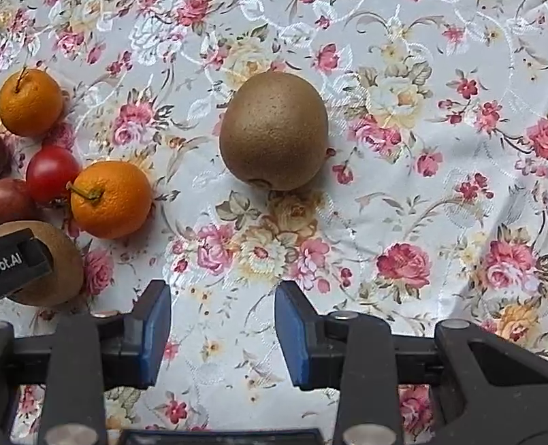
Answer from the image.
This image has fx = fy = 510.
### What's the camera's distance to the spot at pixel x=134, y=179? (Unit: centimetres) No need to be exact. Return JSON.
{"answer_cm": 26}

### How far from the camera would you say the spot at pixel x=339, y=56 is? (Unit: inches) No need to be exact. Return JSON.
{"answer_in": 11}

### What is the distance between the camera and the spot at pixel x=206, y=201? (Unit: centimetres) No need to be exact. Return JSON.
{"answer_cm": 27}

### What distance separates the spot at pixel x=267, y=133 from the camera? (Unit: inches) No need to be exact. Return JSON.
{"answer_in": 9}

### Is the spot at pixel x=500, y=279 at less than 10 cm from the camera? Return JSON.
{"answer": false}

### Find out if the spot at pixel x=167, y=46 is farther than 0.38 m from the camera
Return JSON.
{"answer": false}

